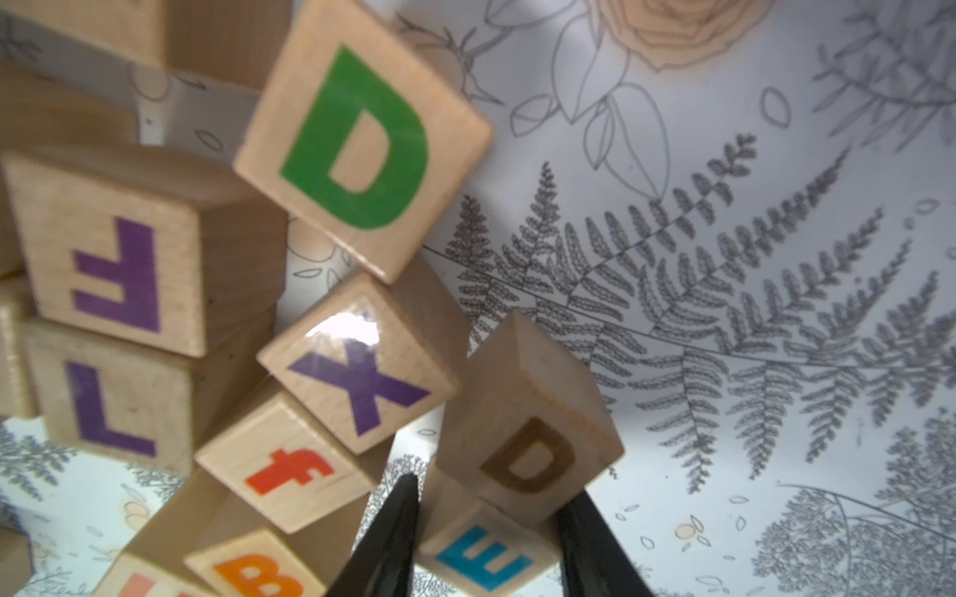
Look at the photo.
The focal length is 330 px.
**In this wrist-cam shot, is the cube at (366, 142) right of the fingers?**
No.

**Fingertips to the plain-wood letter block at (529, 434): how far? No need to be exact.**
About 4 cm straight-line.

